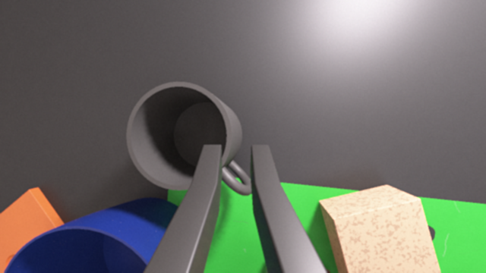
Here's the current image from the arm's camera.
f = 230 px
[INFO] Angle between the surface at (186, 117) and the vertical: 89 degrees
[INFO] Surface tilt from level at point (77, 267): 85 degrees
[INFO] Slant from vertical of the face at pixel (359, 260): 90 degrees
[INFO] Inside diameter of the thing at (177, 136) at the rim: 3.3 inches
